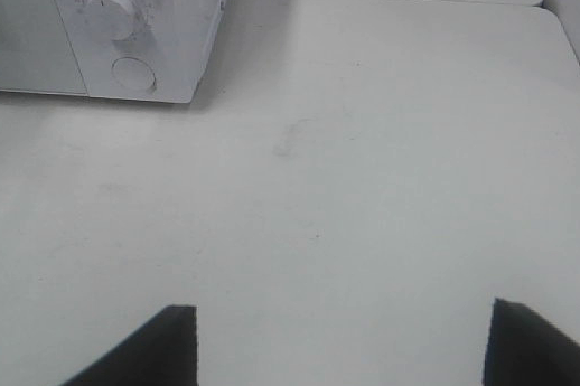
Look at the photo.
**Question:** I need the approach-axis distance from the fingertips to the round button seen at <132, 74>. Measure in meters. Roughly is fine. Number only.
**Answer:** 0.40

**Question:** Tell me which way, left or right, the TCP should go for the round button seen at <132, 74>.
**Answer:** left

